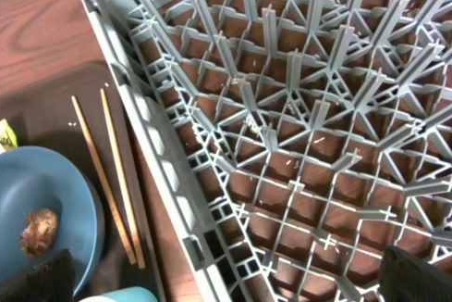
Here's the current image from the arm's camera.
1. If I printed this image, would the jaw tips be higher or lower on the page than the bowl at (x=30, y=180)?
lower
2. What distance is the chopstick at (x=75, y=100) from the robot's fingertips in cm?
39.6 cm
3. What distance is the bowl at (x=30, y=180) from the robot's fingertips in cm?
39.2 cm
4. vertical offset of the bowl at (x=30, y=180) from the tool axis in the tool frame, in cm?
down: 11.1 cm
